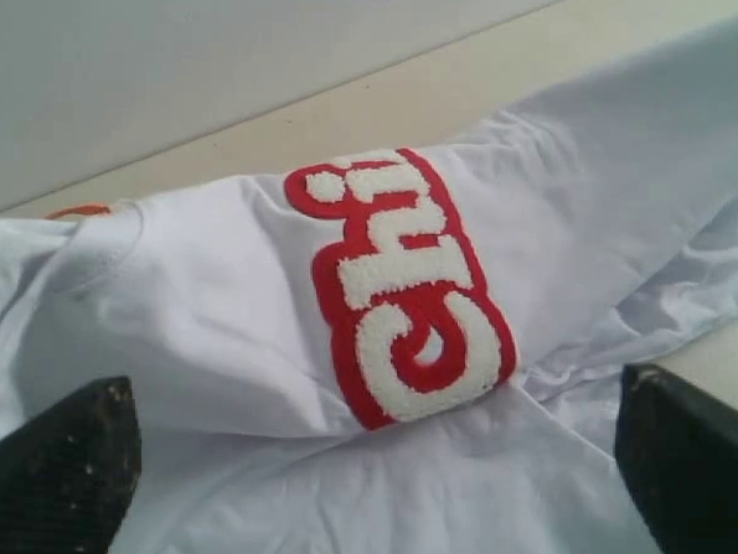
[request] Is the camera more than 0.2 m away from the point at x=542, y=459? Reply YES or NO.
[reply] YES.
